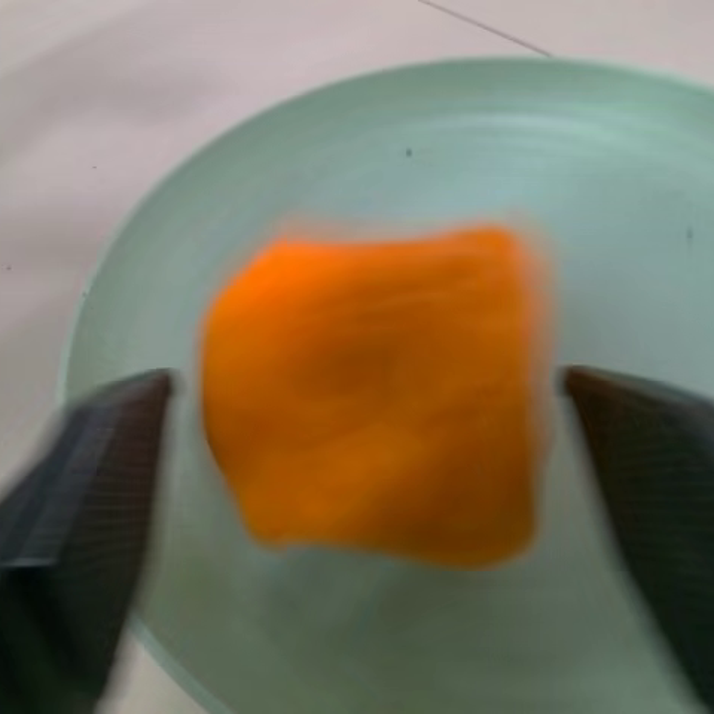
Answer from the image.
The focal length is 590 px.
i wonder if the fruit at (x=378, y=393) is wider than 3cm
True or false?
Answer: true
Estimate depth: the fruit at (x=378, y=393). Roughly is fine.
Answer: 9cm
